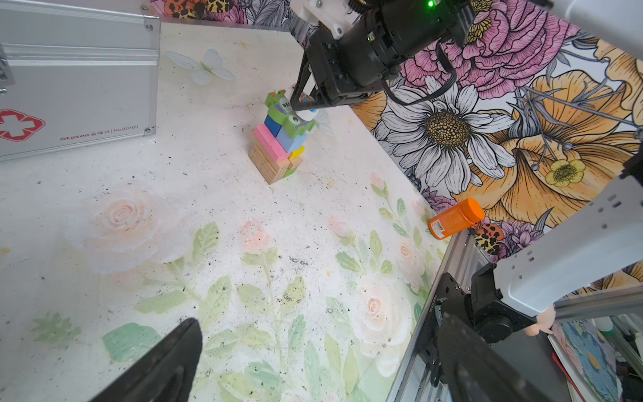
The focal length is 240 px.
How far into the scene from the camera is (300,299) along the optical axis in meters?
0.348

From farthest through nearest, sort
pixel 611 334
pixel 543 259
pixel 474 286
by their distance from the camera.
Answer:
pixel 611 334 → pixel 474 286 → pixel 543 259

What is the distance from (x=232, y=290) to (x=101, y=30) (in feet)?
0.903

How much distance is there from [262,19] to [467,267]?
31.79 inches

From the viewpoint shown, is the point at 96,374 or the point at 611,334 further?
the point at 611,334

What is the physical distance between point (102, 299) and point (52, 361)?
0.050 metres

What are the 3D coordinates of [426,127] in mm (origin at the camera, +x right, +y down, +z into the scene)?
(283, -187, 654)

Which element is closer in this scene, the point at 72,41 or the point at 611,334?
the point at 72,41

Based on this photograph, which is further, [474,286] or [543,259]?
[474,286]

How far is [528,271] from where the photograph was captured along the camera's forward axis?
1.086ft

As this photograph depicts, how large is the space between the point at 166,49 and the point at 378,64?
1.322ft

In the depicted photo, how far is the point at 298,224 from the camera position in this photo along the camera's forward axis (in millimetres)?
405

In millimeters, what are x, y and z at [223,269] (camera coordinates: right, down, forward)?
(-125, 80, 314)

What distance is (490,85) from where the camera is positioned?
1.774ft

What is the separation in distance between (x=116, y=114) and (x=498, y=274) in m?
0.551

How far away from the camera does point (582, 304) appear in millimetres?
582

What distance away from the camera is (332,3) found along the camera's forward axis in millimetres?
260

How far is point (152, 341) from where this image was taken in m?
0.248

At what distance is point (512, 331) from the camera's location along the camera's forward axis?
372 mm

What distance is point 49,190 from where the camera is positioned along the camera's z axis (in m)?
0.259

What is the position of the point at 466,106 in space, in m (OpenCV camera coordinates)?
(0.349, -0.214, 0.583)

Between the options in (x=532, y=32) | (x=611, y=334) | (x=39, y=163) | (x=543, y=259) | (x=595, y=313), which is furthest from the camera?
(x=611, y=334)

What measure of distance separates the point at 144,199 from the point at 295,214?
20.5 cm
